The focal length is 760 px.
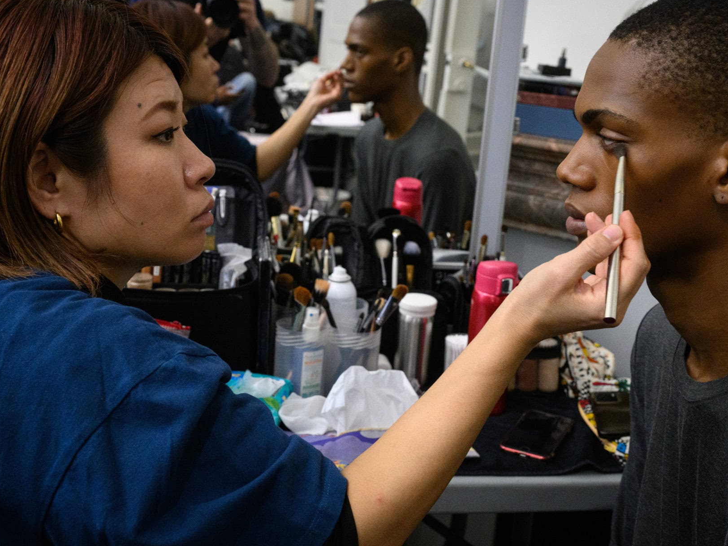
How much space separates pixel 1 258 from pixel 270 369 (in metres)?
0.77

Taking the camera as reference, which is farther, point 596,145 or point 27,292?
point 596,145

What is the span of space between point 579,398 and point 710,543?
24.6 inches

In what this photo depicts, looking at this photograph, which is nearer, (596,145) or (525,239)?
(596,145)

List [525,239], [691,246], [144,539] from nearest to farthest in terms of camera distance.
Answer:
1. [144,539]
2. [691,246]
3. [525,239]

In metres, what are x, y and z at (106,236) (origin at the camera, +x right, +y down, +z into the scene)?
(-0.27, -0.04, 0.80)

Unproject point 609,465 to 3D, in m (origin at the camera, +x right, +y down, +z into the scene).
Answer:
(0.42, 0.33, 1.28)

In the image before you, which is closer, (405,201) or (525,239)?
(405,201)

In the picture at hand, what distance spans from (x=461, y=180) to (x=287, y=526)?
4.47 ft

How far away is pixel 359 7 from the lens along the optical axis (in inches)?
92.9

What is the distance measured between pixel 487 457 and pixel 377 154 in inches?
42.8

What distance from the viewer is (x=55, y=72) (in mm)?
714

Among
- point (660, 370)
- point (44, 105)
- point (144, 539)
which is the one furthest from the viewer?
point (660, 370)

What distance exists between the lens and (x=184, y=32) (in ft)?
6.33

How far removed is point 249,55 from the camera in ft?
8.08

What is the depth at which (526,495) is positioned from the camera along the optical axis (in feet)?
4.06

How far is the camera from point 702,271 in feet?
2.86

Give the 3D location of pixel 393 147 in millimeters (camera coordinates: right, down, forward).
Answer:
(83, -352, 2119)

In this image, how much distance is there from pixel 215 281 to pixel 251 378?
232mm

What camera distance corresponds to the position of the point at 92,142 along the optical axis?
0.75 meters

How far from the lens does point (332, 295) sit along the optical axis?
1434mm

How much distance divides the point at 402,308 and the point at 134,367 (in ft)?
2.90

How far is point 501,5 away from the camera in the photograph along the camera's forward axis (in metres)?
1.71
